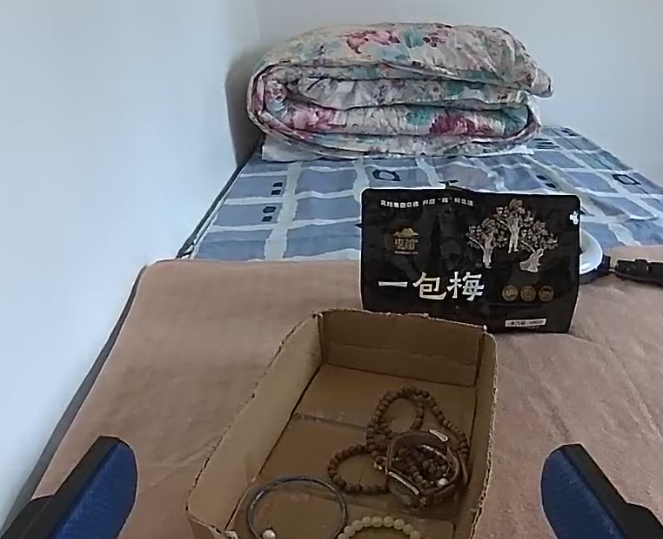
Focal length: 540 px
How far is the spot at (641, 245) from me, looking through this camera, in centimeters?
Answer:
74.2 centimeters
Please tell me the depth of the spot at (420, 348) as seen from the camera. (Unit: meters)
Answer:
0.483 meters
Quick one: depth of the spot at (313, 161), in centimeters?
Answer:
127.7 centimeters
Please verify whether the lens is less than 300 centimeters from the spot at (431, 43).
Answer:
Yep
